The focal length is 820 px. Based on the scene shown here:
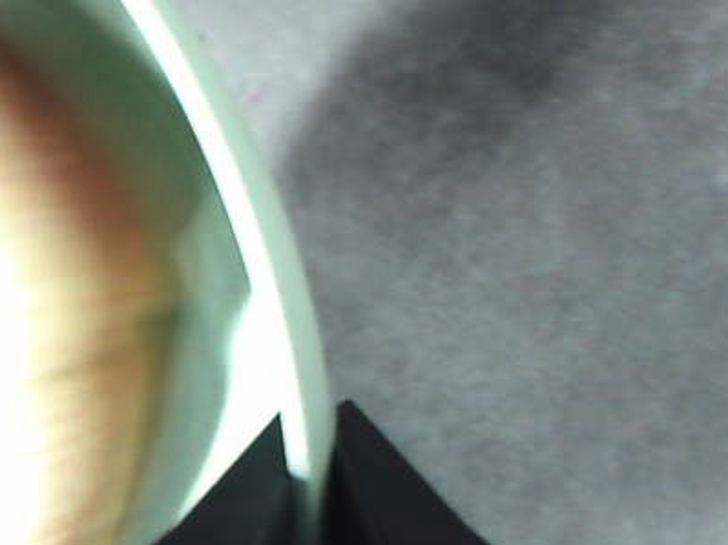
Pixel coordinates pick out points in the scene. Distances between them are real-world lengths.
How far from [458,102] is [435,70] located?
0.016m

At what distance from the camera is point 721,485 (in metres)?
0.244

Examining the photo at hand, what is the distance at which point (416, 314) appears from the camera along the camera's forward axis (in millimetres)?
285

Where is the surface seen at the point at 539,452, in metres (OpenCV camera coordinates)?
(0.054, 0.056, 0.265)

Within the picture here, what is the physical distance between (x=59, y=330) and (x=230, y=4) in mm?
254

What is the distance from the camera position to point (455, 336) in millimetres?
279

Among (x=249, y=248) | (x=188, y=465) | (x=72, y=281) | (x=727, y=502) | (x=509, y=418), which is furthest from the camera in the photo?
(x=509, y=418)

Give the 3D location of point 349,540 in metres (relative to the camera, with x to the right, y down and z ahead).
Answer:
(-0.002, 0.033, 0.102)

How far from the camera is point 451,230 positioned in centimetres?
28.4

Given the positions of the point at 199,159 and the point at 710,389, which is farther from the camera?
the point at 710,389

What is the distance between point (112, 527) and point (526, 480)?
167 millimetres

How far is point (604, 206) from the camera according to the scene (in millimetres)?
263

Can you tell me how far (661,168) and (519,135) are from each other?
46 millimetres

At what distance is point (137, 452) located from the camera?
12.7 centimetres

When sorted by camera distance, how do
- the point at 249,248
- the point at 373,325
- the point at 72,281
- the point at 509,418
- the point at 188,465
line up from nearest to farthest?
the point at 249,248 → the point at 72,281 → the point at 188,465 → the point at 509,418 → the point at 373,325

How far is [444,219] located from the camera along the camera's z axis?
285mm

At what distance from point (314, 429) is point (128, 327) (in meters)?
0.038

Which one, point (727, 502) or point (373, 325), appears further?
point (373, 325)

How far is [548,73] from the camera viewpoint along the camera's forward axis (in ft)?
0.902

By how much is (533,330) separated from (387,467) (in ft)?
0.579

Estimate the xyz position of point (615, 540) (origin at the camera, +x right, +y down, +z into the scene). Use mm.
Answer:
(74, 79, 254)

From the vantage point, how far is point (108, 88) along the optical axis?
13.5 centimetres

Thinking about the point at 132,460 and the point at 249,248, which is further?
the point at 132,460
